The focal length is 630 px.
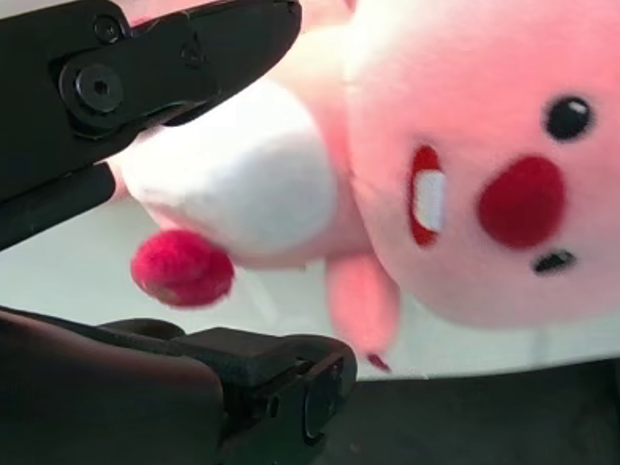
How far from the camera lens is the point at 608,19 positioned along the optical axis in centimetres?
13.3

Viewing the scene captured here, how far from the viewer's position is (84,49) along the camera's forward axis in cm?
8.0

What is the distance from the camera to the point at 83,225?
323mm

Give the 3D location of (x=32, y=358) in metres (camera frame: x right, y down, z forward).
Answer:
(-0.029, 0.013, 0.062)

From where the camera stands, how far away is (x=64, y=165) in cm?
8.0

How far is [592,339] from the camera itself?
0.462 metres

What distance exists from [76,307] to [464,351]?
28.9 centimetres

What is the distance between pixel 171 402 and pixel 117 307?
34.7 centimetres

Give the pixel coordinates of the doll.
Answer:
[521, 117]

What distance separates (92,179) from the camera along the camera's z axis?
0.284 feet

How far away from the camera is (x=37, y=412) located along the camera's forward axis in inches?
2.46

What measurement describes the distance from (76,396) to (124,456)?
0.011 metres

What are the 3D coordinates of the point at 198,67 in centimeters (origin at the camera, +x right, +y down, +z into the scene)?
(-1.7, -2.5, 9.5)

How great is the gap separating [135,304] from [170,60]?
334 mm

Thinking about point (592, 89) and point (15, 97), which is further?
point (592, 89)

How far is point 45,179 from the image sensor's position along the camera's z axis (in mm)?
78

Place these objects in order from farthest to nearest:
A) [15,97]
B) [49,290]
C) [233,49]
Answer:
[49,290] > [233,49] > [15,97]
